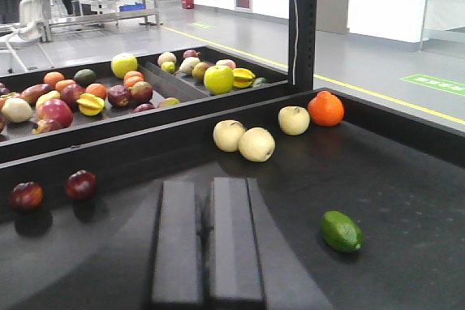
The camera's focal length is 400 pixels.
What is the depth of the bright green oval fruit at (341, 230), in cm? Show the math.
Real size ≈ 5.4 cm
Endpoints: (328, 244), (352, 220)
Apparent size = √((352 - 328)² + (244 - 220)²) = 34 px
Depth = focal length × real size / apparent size = 400 × 5.4 / 34 = 63.5 cm
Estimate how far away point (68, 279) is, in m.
0.077
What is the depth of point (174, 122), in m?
1.032
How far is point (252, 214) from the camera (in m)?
0.101
